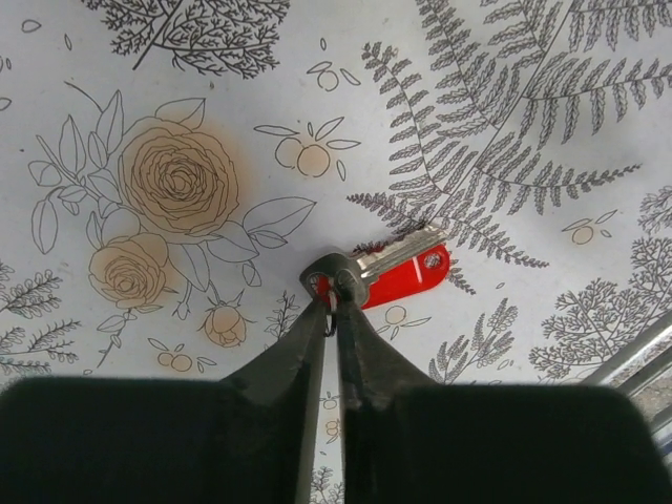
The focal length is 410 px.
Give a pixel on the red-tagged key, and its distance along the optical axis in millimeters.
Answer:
(398, 275), 145 millimeters

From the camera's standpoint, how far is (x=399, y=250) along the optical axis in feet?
0.465

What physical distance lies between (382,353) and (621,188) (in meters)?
0.108

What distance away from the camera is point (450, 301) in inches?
6.14

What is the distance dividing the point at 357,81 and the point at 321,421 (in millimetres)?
139

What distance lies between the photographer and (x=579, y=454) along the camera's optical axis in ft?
0.099

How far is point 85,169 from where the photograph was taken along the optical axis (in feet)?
0.423

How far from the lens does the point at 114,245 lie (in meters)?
0.140

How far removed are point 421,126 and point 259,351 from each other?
10.3 centimetres

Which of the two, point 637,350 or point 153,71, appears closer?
point 153,71

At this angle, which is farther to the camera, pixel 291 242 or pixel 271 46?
pixel 291 242

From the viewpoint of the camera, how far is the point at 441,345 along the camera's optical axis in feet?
0.541

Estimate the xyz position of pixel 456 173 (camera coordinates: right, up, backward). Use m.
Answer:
(0.039, 0.028, -0.134)

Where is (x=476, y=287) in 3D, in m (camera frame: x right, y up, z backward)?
(0.052, -0.011, -0.154)

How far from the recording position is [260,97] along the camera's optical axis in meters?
0.122

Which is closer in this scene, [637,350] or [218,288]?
[218,288]

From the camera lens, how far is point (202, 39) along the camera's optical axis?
4.51 inches

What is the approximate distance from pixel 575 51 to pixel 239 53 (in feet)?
0.324
